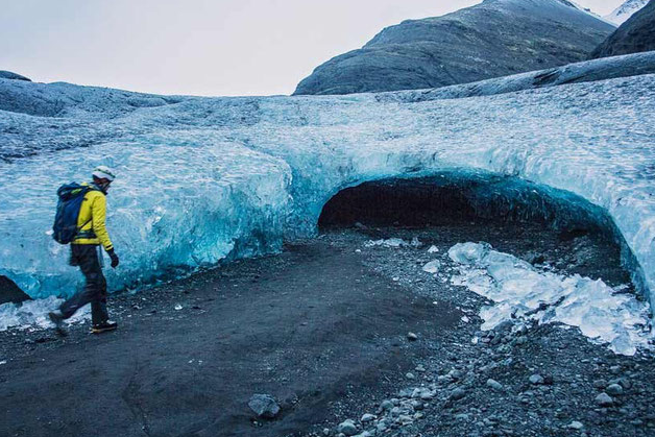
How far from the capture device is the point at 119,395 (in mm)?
3644

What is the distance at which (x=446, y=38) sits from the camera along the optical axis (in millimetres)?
30982

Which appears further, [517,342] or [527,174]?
[527,174]

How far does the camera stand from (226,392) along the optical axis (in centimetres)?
373

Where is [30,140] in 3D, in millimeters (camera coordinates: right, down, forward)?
(-5973, -1581, 9198)

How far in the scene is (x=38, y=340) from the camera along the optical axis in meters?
5.05

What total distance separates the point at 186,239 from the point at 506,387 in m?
5.28

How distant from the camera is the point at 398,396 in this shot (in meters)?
3.80

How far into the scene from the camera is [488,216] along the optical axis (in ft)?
30.5

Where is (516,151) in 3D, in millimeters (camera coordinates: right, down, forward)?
(3196, -1128, 7506)

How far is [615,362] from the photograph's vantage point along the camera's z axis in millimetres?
3641

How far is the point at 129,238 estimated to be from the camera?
259 inches

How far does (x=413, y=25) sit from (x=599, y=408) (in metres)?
34.7

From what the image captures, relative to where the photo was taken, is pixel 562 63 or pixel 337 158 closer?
pixel 337 158

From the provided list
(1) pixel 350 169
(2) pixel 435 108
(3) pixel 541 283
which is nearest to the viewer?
(3) pixel 541 283

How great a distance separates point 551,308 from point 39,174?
7851 millimetres

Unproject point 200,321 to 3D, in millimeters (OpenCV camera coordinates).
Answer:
(-1499, 1222, 5402)

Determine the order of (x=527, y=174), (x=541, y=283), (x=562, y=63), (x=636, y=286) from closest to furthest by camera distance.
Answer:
(x=636, y=286), (x=541, y=283), (x=527, y=174), (x=562, y=63)

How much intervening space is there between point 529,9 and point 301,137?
48069 mm

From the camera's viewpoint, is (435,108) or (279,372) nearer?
(279,372)

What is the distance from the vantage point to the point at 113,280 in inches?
253

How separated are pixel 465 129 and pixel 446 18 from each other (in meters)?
29.7

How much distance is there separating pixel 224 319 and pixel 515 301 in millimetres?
3577
